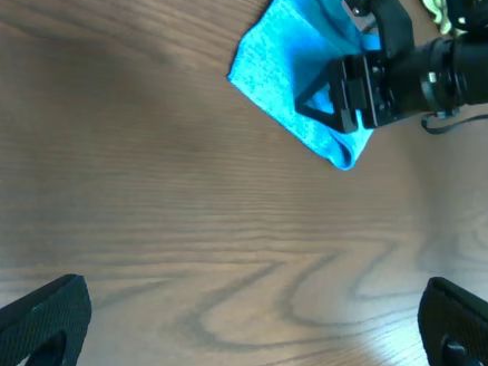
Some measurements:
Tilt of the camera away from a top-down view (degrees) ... 35
